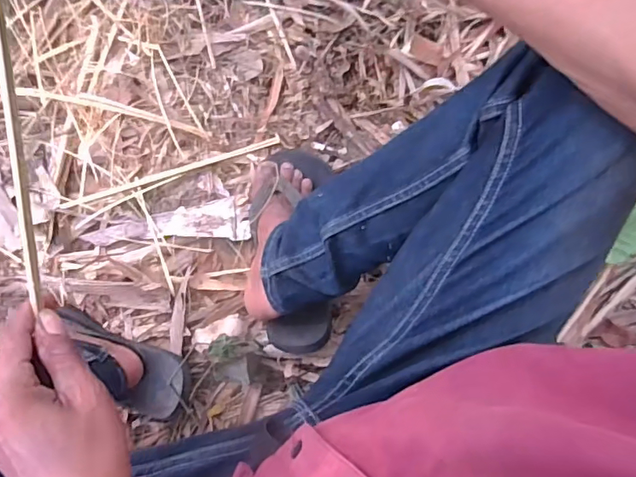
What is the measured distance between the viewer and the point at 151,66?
2.204ft

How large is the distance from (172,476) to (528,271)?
29.6cm

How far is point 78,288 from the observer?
0.658m

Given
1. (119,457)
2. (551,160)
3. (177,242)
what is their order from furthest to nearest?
1. (177,242)
2. (551,160)
3. (119,457)

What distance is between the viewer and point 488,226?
1.258 ft

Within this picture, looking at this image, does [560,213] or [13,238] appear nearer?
[560,213]

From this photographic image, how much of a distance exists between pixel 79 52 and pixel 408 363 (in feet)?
2.014

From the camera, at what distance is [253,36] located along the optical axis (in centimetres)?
71.5

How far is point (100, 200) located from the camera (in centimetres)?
64.5

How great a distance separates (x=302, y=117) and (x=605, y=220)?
416 millimetres

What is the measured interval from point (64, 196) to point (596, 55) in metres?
0.604

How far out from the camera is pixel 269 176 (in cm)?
64.0

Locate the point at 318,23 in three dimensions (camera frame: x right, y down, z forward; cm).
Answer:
(-0.1, -30.3, 70.9)

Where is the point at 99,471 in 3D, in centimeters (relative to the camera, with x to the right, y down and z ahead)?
(-11.3, 12.0, 24.8)

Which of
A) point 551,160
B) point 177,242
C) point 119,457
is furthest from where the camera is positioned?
point 177,242

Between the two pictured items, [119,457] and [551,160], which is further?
[551,160]

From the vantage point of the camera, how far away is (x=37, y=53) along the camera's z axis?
2.119 feet

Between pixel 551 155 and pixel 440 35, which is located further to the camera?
pixel 440 35

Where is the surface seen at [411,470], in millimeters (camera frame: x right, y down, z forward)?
(43, 108, 238)

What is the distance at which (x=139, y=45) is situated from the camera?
0.679 m

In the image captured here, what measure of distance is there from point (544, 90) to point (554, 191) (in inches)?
2.70

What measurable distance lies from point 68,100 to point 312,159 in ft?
1.108

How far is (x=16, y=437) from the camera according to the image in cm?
23.6
